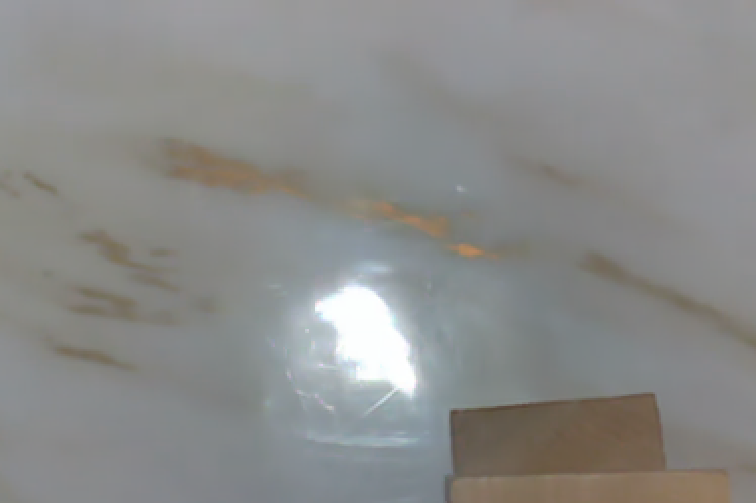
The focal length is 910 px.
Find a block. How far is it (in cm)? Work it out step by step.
Pixel: (589, 435)
Edges: (454, 441), (660, 431)
Size in the image = sqrt((660 - 454)**2 + (441 - 431)**2) = 206 px
Physical size ~ 5.6 cm
Distance from the camera = focal length * physical size / size in the image = 910 * 5.6 / 206 = 24.7 cm
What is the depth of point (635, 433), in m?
0.25
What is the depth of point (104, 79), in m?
0.33
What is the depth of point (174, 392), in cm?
31.3
